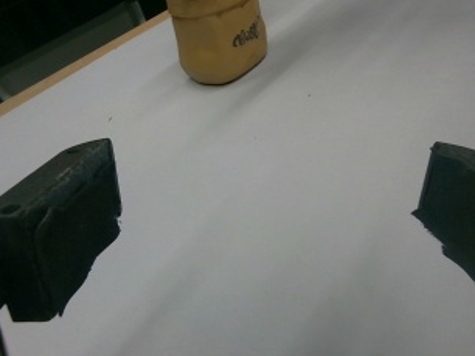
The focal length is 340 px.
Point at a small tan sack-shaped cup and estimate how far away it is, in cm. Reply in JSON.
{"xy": [216, 13], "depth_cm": 26.0}
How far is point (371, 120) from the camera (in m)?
0.222
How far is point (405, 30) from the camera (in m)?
0.301
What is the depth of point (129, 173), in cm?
23.9
